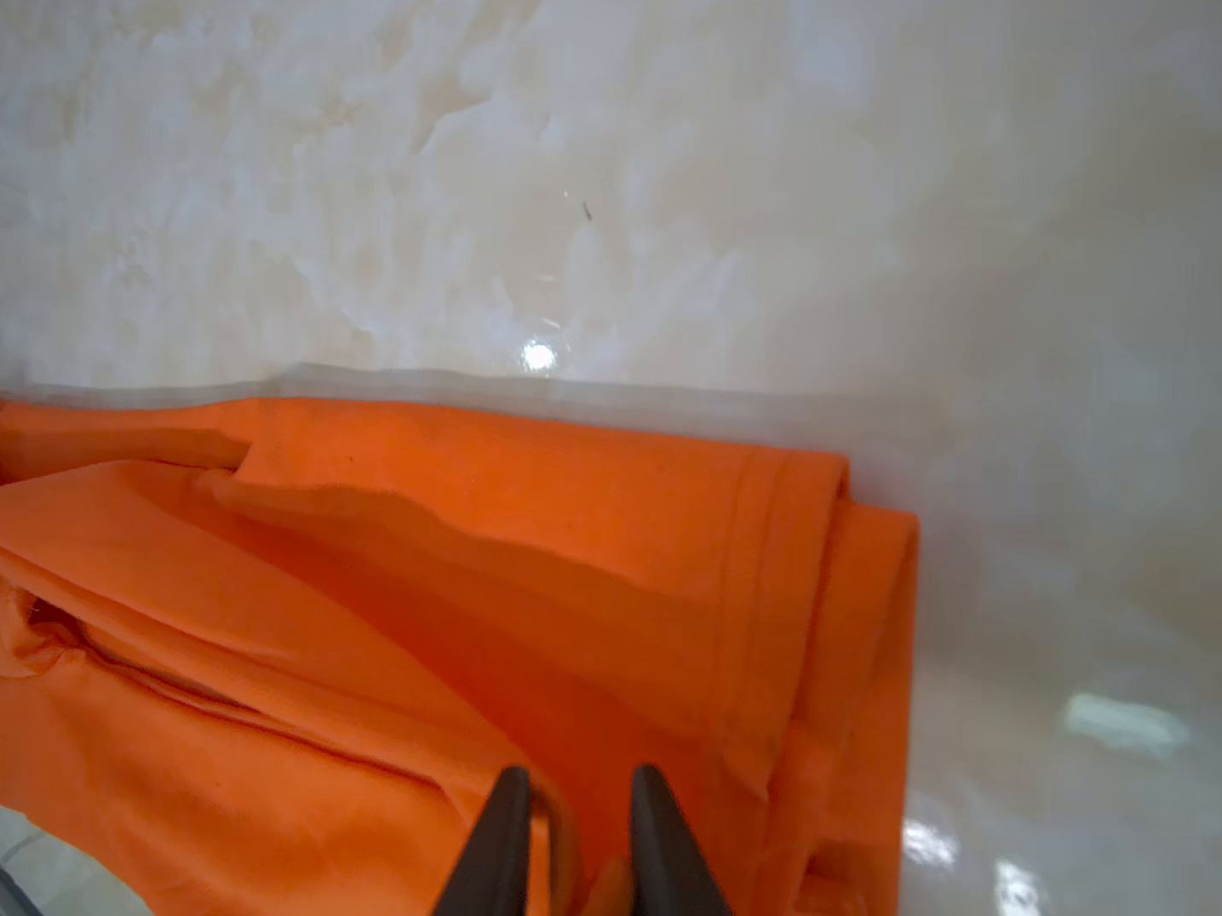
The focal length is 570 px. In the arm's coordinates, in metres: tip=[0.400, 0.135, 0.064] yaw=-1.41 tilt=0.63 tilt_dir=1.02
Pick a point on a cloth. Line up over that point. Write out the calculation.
Cloth: pixel (296, 610)
Going straight down, the gripper lands at: (585, 808)
Offset right in the picture: about -0.104 m
Offset up in the picture: about 0.012 m
Picture right, in the arm's axes = (cos(yaw), sin(yaw)) = (cos(-1.41), sin(-1.41)) = (0.160, -0.987)
Picture up, in the arm's axes = (-sin(yaw), cos(yaw)) = (0.987, 0.160)
Move = offset right * picture right + offset up * picture up = -0.104 * (0.160, -0.987) + 0.012 * (0.987, 0.160) = (-0.005, 0.105) m
Target = tip + move = (0.400, 0.135) + (-0.005, 0.105) = (0.395, 0.240) m
Distance to move = sqrt((-0.005)^2 + 0.105^2) = 0.105 m
Lined up before the move (within 0.02 m)? 0.105 >= 0.02, so no
